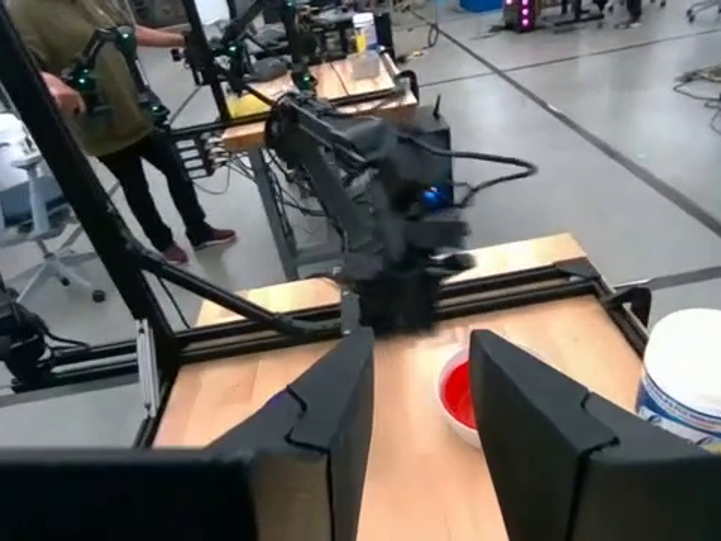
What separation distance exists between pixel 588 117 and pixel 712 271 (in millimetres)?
1856

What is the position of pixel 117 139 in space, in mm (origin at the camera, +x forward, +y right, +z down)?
(2150, -1054, -573)

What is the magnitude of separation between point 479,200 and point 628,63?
2.67 m

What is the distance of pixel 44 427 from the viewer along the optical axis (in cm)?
184.1

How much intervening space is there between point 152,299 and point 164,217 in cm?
244.9

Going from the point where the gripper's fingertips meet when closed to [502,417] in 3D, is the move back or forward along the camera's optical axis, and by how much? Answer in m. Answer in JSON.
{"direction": "back", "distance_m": 0.025}

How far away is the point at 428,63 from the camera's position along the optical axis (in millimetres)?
5172

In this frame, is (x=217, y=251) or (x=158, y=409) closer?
(x=158, y=409)

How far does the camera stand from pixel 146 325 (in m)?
0.77

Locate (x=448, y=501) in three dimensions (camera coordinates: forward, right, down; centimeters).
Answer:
(55.7, 10.2, 26.7)

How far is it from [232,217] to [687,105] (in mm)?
3253

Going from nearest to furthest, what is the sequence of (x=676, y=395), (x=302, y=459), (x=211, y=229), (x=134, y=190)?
(x=302, y=459) → (x=676, y=395) → (x=134, y=190) → (x=211, y=229)

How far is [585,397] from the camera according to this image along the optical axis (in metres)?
0.07

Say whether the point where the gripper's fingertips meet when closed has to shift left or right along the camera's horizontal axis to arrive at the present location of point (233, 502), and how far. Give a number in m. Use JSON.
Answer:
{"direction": "left", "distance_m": 0.024}

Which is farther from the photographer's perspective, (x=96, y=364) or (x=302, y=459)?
(x=96, y=364)

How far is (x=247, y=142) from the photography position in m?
1.84

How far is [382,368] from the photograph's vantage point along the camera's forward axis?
0.75 metres

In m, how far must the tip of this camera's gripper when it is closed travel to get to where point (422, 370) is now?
0.64

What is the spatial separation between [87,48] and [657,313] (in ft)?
8.00

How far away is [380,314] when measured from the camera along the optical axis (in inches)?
30.89

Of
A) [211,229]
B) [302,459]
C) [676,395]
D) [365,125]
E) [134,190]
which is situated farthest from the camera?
[211,229]

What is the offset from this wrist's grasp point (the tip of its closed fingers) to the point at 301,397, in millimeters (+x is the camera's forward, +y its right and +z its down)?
(-37, -24, 0)

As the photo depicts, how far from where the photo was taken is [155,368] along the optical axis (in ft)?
2.54

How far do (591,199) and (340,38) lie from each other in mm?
1626

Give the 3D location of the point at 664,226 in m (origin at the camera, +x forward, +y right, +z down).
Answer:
(2.273, 1.473, -0.215)

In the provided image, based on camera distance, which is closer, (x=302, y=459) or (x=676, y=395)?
(x=302, y=459)

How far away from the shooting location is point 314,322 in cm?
86.2
